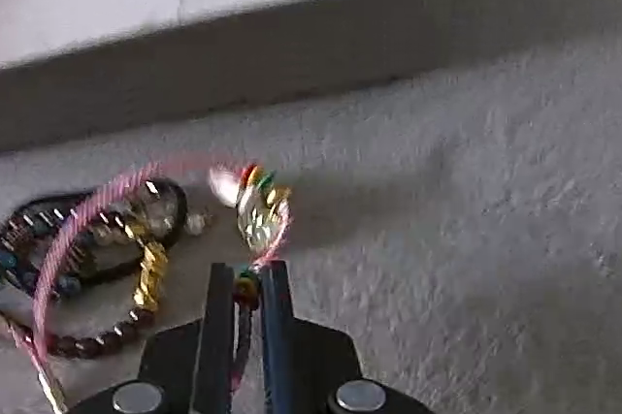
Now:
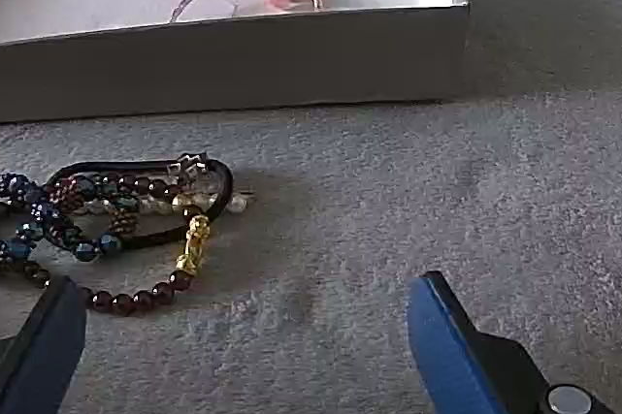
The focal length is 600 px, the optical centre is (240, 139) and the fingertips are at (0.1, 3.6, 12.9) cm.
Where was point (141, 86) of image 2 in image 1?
[90, 106]
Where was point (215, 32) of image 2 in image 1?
[162, 38]
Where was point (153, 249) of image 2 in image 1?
[115, 283]
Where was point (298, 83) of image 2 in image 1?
[251, 80]
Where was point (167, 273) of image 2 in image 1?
[128, 310]
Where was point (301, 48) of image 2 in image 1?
[253, 41]
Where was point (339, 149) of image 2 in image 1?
[298, 147]
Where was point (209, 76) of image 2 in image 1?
[158, 85]
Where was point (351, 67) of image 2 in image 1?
[306, 55]
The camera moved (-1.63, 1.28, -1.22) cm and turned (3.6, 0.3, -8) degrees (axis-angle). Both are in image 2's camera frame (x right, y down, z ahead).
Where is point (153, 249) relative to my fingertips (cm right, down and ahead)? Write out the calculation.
Same point in image 1: (115, 283)
Lens distortion: small
With the camera's turn undone = (115, 283) rotated by (-3.6, -0.3, 8) degrees = (88, 304)
Shift in x = 88 − 153 = -65 px
Pixels from centre = 88 − 240 = -152 px
Depth = (focal length × move right − pixels from centre × move ahead) ÷ shift = (600 × (-1.63) − (-152) × (-1.22)) ÷ (-65) = (-978 − 185.44) ÷ (-65) = -1163.44 ÷ (-65) = 17.9 cm
Right of the camera = (x − centre x) × depth ÷ focal length = (153 − 240) × 17.9 ÷ 600 = -2.6 cm
Down from the camera = (y − centre y) × depth ÷ focal length = (249 − 139) × 17.9 ÷ 600 = 3.3 cm
Offset = (right, down, depth) − fingertips = (-2.6, 3.3, 17.9) − (0.1, 3.6, 12.9) = (-2.7, -0.3, 5.0) cm
If I closed now, would that point be between the fingertips? no
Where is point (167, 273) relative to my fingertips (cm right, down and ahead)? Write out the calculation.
Same point in image 1: (128, 310)
Lens distortion: small
With the camera's turn undone = (128, 310) rotated by (-3.6, -0.3, 8) degrees = (97, 334)
Shift in x = 97 − 167 = -70 px
Pixels from centre = 97 − 240 = -143 px
Depth = (focal length × move right − pixels from centre × move ahead) ÷ shift = (600 × (-1.63) − (-143) × (-1.22)) ÷ (-70) = (-978 − 174.46) ÷ (-70) = -1152.46 ÷ (-70) = 16.5 cm
Right of the camera = (x − centre x) × depth ÷ focal length = (167 − 240) × 16.5 ÷ 600 = -2.0 cm
Down from the camera = (y − centre y) × depth ÷ focal length = (273 − 139) × 16.5 ÷ 600 = 3.7 cm
Offset = (right, down, depth) − fingertips = (-2.0, 3.7, 16.5) − (0.1, 3.6, 12.9) = (-2.1, 0.1, 3.6) cm
If I closed now, would that point be between the fingertips? no
